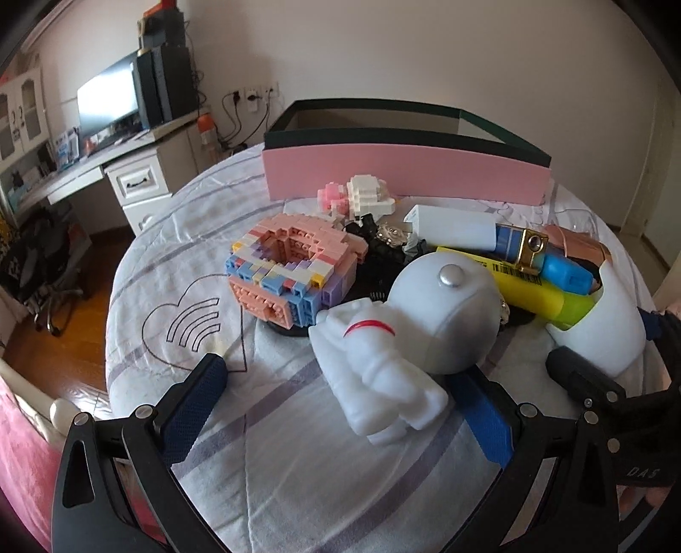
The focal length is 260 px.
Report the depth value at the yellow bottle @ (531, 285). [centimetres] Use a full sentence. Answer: The camera is separated from the yellow bottle @ (531, 285) by 9.7 centimetres.
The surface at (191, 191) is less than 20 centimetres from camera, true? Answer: nope
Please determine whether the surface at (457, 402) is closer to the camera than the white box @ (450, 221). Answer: yep
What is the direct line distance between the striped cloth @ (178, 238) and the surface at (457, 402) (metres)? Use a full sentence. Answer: Taking depth into account, the striped cloth @ (178, 238) and the surface at (457, 402) are 0.201 metres apart.
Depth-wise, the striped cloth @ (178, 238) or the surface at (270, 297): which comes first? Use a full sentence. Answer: Looking at the striped cloth @ (178, 238) and the surface at (270, 297), what sits nearer the lens is the surface at (270, 297).
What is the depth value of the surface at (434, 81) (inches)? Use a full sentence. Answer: In this image, the depth of the surface at (434, 81) is roughly 37.9 inches.
